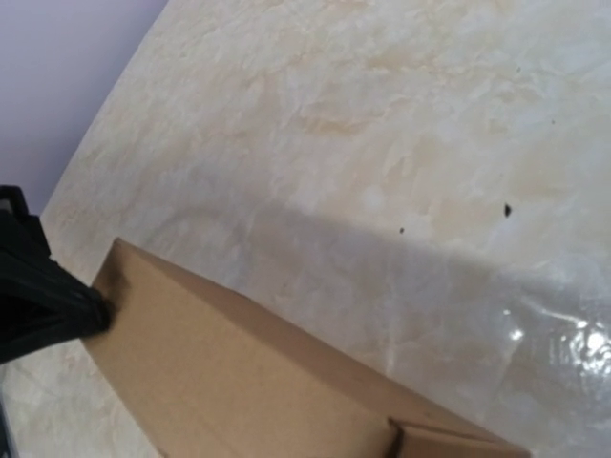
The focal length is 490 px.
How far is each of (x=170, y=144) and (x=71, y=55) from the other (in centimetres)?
36.2

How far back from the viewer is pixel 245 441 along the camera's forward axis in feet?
0.399

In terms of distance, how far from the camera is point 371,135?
27.9cm

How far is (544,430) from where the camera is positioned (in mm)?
156

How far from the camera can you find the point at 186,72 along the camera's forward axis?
1.667 ft

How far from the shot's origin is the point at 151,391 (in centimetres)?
15.8

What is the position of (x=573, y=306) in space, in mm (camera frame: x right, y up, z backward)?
(103, -29, -168)

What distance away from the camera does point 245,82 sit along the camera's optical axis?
0.407 m

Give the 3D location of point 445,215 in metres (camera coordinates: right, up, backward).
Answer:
(0.068, 0.007, -0.223)

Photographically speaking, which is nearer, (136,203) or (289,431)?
(289,431)

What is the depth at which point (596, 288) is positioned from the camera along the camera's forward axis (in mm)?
165

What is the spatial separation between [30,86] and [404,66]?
23.47 inches

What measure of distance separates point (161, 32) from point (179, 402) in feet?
2.028

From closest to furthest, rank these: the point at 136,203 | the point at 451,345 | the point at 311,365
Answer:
the point at 311,365
the point at 451,345
the point at 136,203

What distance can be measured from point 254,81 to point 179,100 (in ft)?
0.412

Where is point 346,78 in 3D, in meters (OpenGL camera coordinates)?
(0.030, 0.101, -0.318)

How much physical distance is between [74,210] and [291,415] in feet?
1.728

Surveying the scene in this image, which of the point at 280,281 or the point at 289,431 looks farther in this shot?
the point at 280,281

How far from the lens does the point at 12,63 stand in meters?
0.622

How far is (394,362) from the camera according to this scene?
0.209 m

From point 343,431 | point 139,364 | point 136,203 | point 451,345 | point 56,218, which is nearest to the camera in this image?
point 343,431

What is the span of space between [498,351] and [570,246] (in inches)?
1.99

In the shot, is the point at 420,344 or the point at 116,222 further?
the point at 116,222
